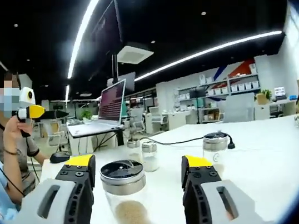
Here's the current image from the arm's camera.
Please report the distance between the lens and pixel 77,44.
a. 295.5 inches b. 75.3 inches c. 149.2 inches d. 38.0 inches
b. 75.3 inches
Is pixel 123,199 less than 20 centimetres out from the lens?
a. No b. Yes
b. Yes
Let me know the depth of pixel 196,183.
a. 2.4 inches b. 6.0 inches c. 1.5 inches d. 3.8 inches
a. 2.4 inches
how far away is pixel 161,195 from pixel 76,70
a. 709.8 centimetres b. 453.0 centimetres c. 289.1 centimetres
b. 453.0 centimetres
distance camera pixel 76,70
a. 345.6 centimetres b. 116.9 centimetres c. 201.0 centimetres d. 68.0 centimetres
a. 345.6 centimetres
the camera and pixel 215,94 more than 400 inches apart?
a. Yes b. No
b. No
